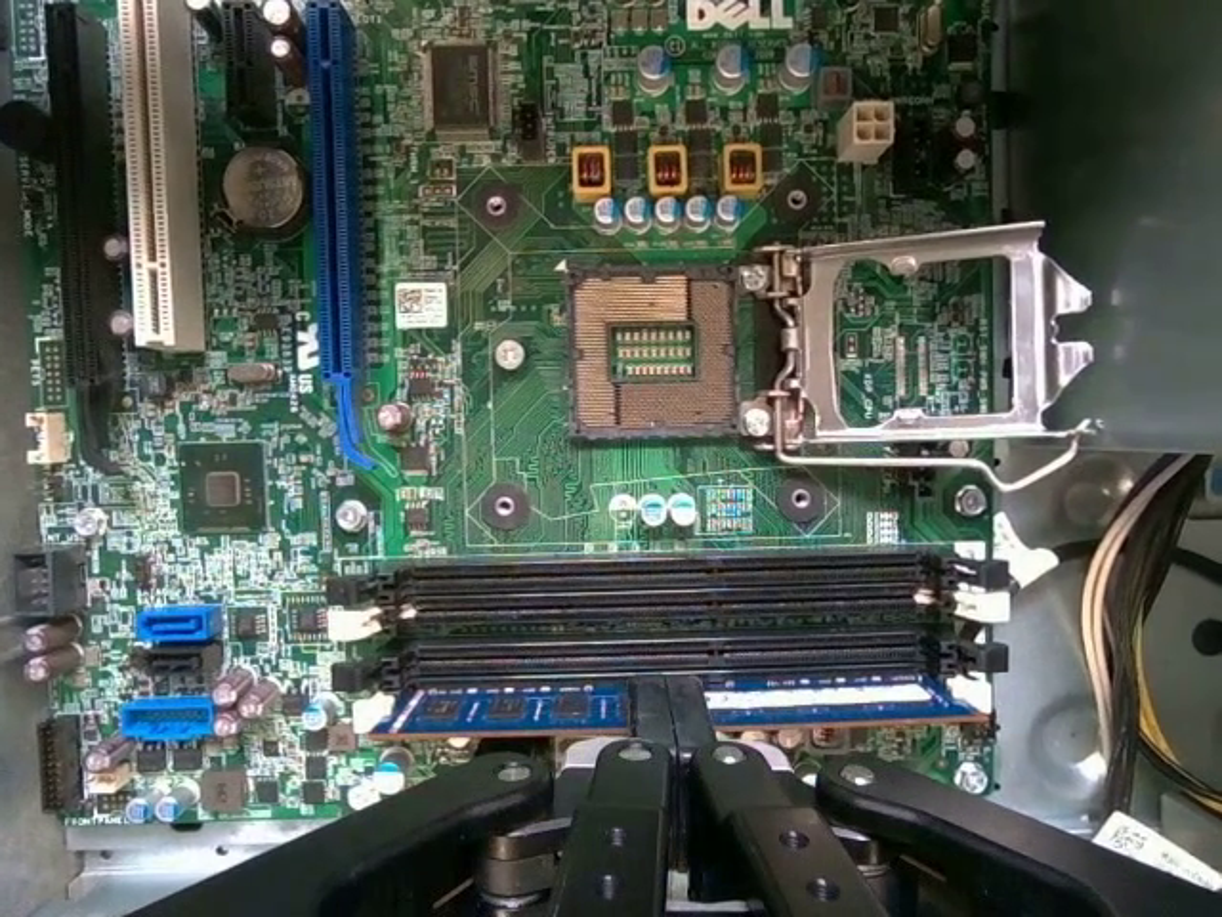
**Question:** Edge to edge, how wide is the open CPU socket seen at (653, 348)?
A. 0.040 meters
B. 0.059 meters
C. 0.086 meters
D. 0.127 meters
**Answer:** A

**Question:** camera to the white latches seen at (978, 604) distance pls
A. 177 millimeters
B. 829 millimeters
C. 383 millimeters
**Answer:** A

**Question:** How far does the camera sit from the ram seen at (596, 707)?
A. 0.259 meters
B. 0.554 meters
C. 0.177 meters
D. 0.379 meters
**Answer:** C

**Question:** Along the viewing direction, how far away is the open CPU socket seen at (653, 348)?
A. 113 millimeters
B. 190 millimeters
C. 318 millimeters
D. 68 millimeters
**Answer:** B

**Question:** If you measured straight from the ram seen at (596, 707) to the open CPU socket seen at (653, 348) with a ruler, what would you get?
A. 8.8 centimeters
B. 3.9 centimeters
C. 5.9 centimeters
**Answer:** A

